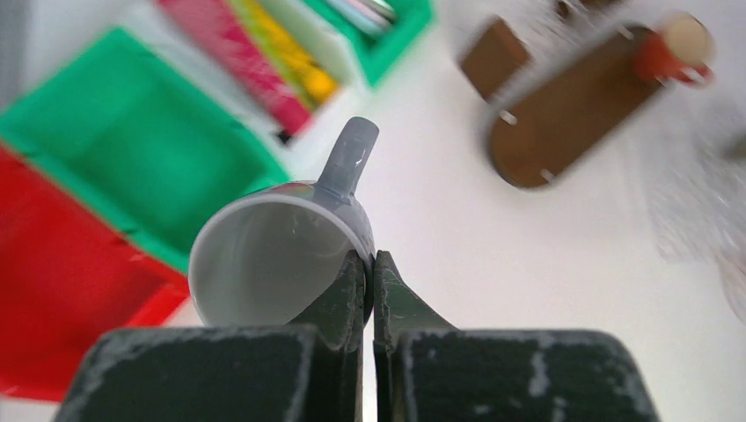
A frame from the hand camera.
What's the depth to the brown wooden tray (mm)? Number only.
425
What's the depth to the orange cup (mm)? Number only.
410
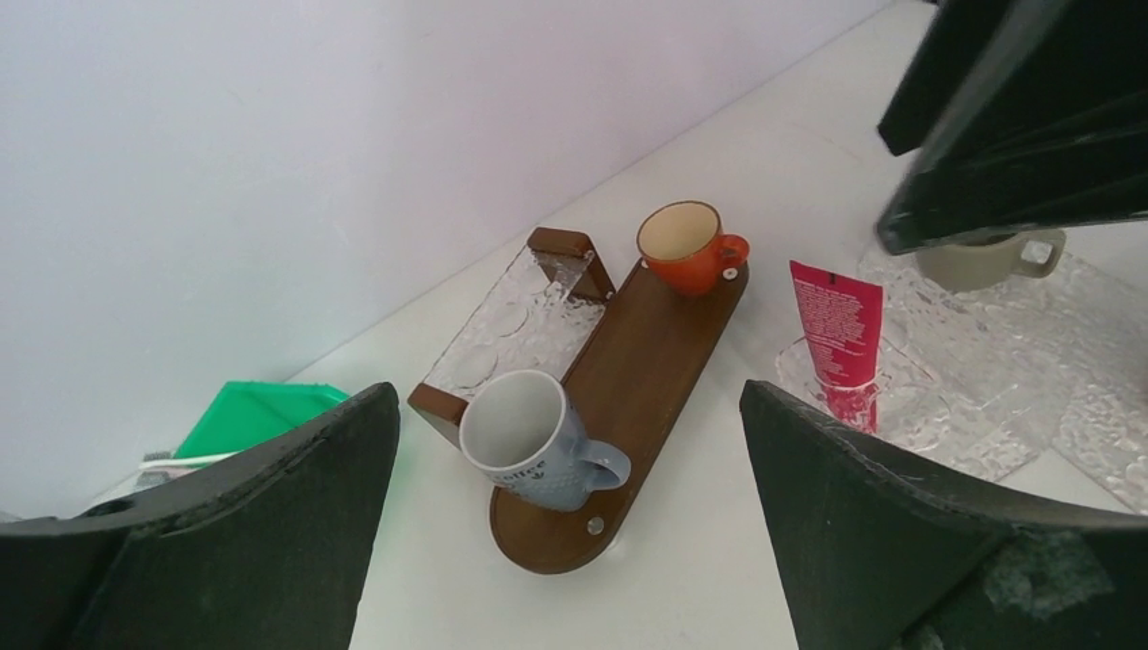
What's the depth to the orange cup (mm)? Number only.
441
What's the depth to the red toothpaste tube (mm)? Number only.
278
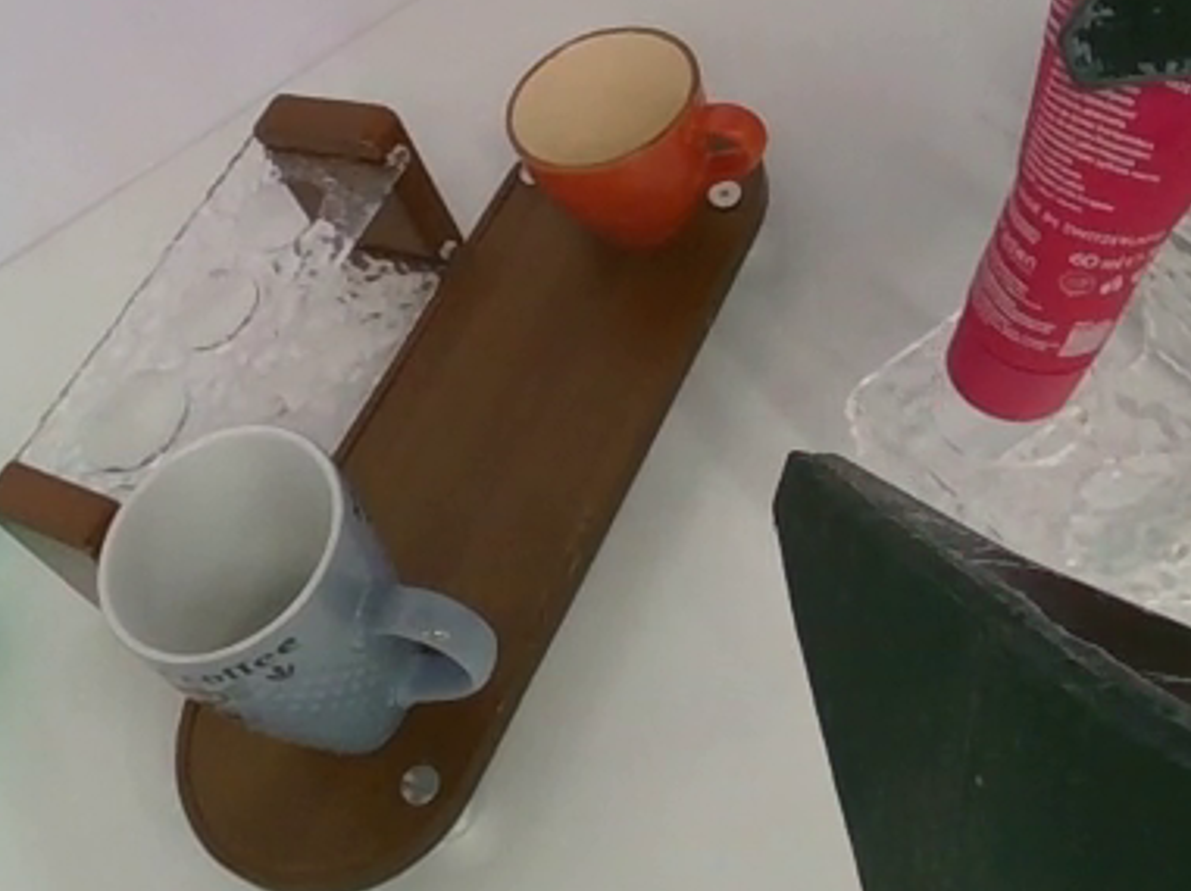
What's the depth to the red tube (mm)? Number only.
235
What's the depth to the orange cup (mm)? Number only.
439
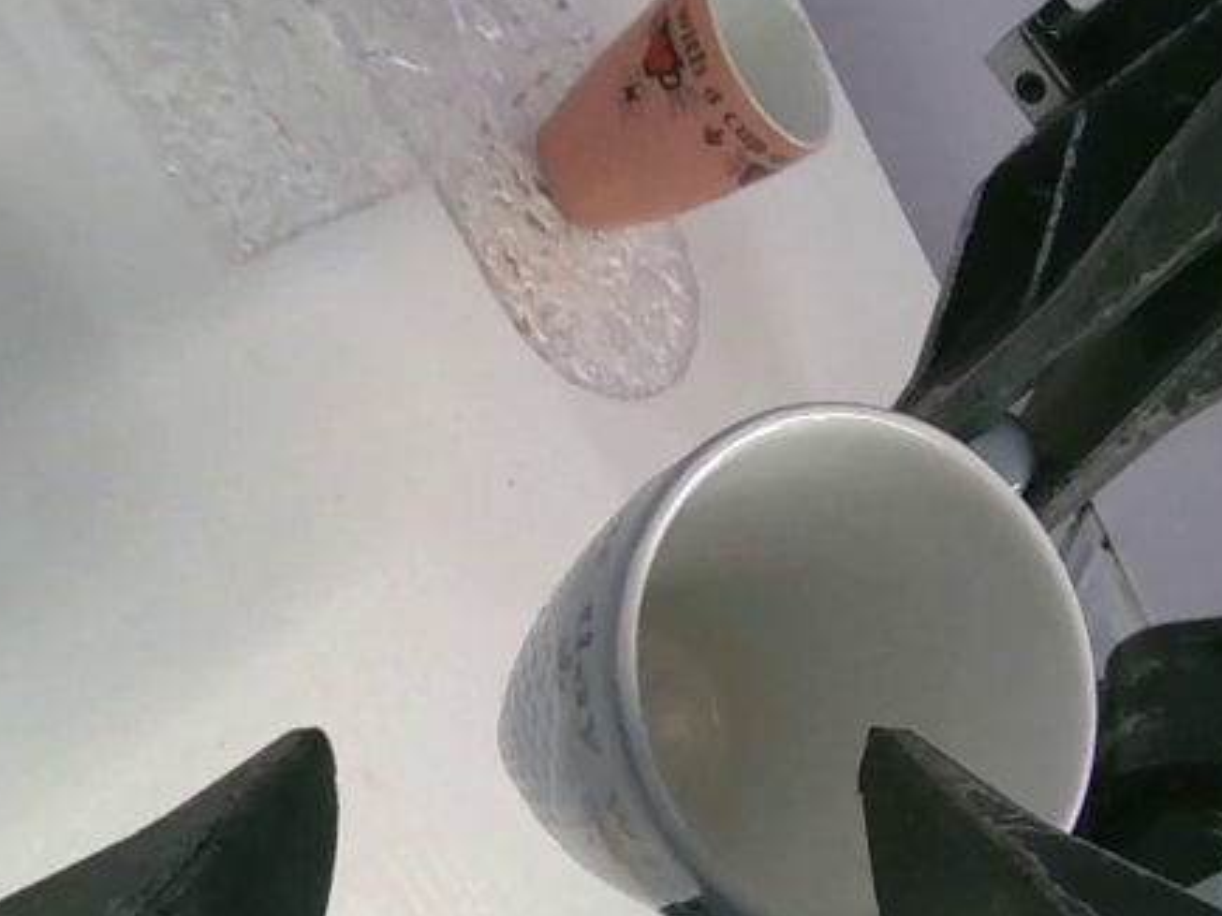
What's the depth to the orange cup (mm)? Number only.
372
